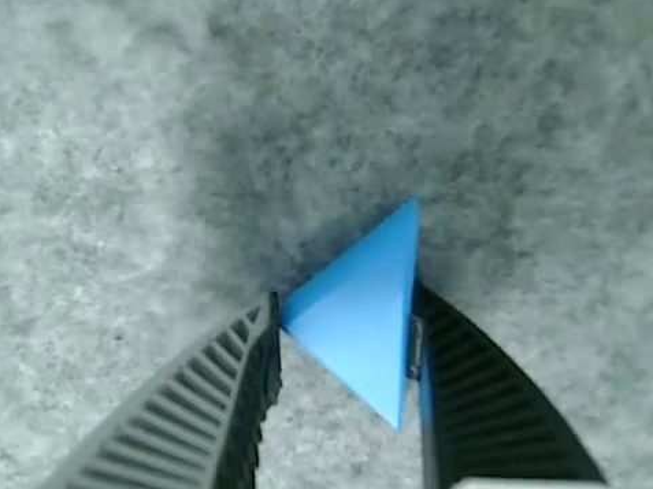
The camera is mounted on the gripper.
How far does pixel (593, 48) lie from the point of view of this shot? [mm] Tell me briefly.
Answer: 93 millimetres or so.
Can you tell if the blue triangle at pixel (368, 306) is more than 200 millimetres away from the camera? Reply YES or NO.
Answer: NO
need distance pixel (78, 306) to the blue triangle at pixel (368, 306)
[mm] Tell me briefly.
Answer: Approximately 63 millimetres.
